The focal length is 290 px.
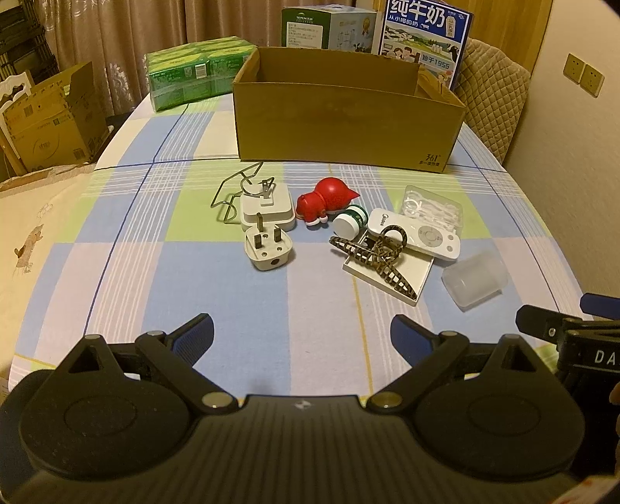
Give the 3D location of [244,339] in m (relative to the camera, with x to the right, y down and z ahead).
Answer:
(-0.054, 0.085, 0.255)

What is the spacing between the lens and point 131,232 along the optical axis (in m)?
0.33

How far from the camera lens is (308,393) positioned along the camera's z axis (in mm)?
226

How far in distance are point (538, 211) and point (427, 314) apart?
35.74 inches

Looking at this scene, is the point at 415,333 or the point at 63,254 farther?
the point at 63,254

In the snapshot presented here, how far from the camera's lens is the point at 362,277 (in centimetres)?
30.1

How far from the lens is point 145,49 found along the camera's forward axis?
3.807 ft

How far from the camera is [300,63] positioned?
18.76 inches

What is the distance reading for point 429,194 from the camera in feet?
1.18

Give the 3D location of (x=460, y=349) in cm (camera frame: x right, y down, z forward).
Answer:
(5.0, 3.2, 7.8)

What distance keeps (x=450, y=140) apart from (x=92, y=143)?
1304 mm

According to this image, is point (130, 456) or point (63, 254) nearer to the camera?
point (130, 456)

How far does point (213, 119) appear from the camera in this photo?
0.51m

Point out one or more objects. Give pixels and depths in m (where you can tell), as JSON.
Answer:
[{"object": "clear floss box", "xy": [434, 206]}, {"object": "open cardboard box", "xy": [341, 128], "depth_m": 0.379}, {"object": "grey plug", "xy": [267, 248], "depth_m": 0.298}, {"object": "white remote", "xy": [415, 237], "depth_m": 0.313}, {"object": "small white-green bottle", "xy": [349, 223], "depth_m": 0.314}, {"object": "red toy", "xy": [328, 200], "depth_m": 0.333}]

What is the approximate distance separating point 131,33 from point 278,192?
1.62 m

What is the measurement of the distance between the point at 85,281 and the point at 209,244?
166mm

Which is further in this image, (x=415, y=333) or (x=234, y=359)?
(x=234, y=359)

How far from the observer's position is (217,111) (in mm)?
529
